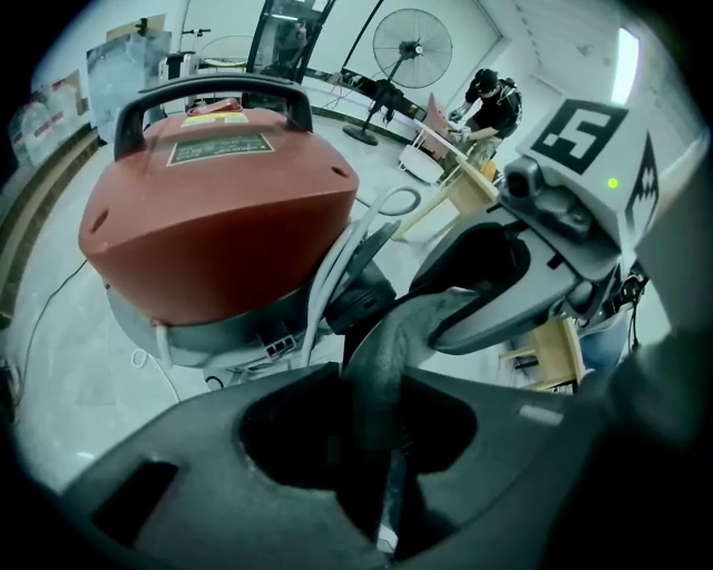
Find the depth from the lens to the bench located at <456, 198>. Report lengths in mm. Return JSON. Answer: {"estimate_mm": 523}
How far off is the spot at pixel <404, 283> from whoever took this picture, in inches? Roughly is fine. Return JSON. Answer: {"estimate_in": 29}
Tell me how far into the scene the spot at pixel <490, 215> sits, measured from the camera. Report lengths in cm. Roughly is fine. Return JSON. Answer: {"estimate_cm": 11}
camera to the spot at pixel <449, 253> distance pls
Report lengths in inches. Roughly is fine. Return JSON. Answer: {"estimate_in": 5}
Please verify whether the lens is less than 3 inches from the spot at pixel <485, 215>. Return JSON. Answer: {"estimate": false}
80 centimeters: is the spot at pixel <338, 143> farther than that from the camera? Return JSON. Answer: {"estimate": true}
